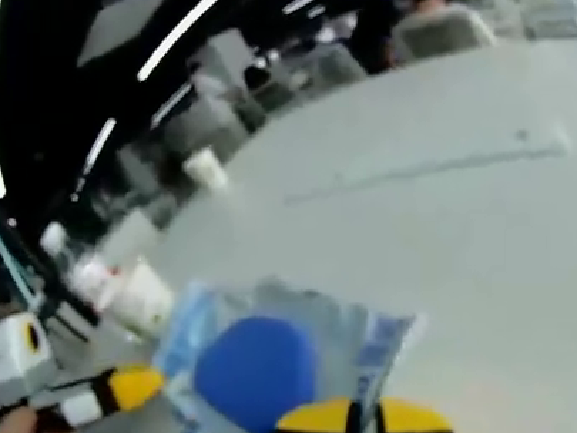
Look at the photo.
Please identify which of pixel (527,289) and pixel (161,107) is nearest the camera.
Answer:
Pixel (527,289)
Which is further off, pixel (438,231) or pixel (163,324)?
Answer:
Pixel (163,324)
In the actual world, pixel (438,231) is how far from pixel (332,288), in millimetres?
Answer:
82 millimeters
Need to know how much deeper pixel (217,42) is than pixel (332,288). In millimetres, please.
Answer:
3908 millimeters
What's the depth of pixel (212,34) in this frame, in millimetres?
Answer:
4083 millimeters
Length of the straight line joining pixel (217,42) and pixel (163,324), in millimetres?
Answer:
4911 millimeters
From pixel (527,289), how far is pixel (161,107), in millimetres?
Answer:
5293 millimeters
